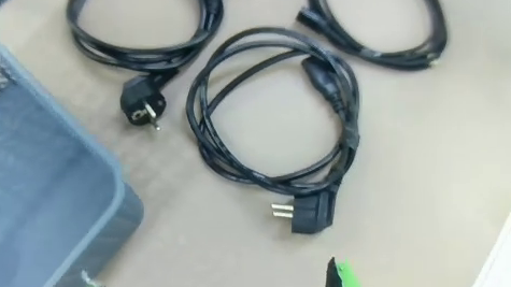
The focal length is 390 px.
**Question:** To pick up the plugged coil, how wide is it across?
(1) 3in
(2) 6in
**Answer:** 2

